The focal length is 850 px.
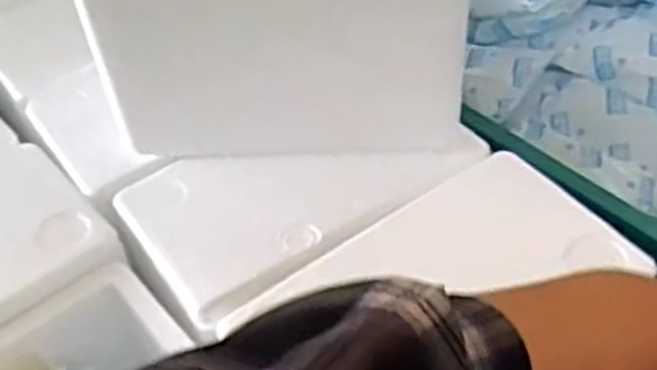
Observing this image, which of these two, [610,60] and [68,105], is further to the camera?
[610,60]

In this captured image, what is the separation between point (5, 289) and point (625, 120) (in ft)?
1.774

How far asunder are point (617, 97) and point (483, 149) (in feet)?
0.680

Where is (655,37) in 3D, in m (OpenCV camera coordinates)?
(0.307, -0.138, 0.810)

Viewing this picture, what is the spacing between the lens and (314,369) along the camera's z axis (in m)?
0.288

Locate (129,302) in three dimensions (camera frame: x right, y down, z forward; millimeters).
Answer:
(-138, 82, 583)

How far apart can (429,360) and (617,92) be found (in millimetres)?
538

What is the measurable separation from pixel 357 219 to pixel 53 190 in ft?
0.761

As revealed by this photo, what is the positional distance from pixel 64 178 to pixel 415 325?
40.8 centimetres

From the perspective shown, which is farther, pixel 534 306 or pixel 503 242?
pixel 503 242

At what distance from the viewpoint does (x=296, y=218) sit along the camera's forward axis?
0.592m

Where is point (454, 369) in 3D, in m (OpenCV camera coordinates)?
(0.047, 0.069, 0.315)

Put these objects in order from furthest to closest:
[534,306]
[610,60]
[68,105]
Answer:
1. [610,60]
2. [68,105]
3. [534,306]

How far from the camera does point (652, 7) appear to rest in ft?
2.770

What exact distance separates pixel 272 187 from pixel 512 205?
0.172 m

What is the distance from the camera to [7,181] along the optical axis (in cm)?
64.5

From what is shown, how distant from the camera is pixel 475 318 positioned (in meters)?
0.342

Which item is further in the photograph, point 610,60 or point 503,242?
point 610,60

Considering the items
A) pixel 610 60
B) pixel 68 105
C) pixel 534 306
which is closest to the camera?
pixel 534 306

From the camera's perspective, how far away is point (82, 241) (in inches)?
23.73

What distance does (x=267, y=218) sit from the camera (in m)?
0.593

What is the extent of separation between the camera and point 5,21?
2.654 ft

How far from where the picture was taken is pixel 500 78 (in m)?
0.815
